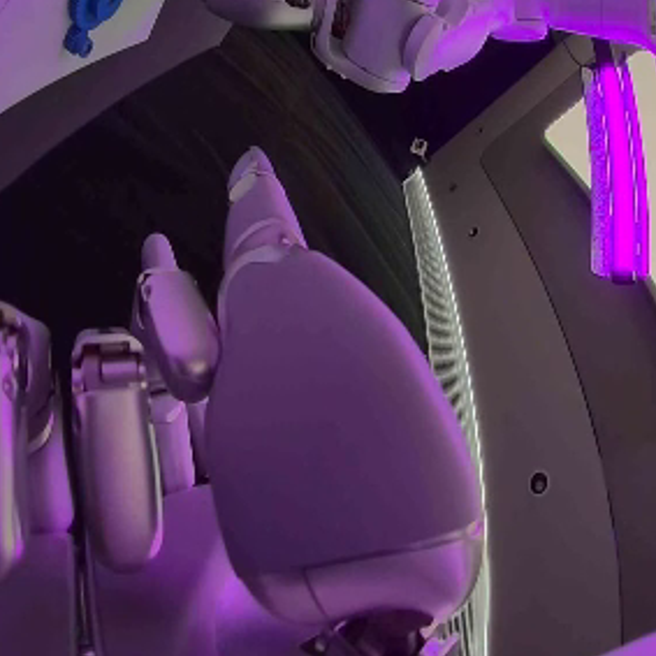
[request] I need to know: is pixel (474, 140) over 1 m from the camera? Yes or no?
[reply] yes
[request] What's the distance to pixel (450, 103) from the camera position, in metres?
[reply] 2.40
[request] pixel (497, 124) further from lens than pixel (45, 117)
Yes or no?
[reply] yes
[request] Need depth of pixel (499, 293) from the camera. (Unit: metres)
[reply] 1.71
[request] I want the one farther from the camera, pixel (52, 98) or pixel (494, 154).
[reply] pixel (494, 154)
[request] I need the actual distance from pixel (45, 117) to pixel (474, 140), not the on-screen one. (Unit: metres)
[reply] 2.88
